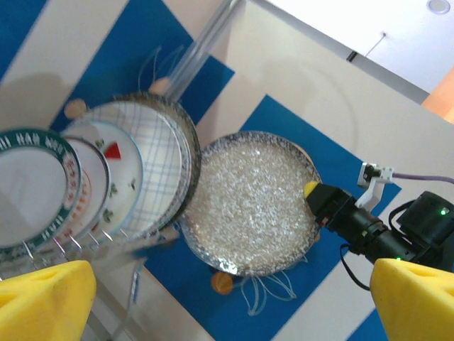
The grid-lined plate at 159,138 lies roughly 411 mm from the fingertips.
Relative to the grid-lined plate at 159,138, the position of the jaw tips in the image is lower.
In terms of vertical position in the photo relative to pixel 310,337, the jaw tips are further up.
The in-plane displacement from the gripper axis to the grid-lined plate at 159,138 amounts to 120 mm left and 87 mm down.
